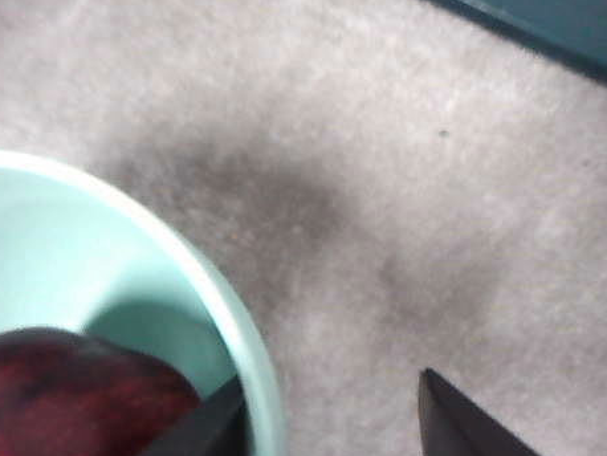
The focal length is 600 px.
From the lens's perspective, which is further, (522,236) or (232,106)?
(232,106)

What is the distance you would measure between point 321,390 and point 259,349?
0.049m

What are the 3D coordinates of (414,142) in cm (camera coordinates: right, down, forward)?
(2.8, -2.2, 15.0)

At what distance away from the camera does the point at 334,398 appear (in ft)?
0.487

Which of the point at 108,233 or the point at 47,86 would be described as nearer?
the point at 108,233

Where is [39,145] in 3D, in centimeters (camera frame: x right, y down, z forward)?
(-7.5, -2.3, 17.5)

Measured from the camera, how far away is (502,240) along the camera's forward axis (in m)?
0.142

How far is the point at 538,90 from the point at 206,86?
0.086 meters

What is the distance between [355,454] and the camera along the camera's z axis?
14.6cm

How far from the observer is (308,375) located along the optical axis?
150 mm

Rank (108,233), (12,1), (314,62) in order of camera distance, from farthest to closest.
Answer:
(12,1) > (314,62) > (108,233)

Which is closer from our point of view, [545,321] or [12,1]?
[545,321]

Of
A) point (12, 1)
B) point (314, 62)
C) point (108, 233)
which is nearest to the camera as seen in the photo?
point (108, 233)

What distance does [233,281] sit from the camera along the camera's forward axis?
0.517ft

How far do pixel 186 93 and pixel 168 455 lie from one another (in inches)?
4.14

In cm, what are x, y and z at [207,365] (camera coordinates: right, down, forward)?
(-2.4, 3.4, 14.7)

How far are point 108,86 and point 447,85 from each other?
0.093 metres

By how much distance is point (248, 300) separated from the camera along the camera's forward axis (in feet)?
0.512

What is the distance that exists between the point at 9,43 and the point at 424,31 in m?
0.119

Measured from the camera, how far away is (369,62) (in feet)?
0.507

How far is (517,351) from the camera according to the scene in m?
0.139

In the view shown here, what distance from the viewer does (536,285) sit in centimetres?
14.0

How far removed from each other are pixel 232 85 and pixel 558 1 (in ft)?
0.274
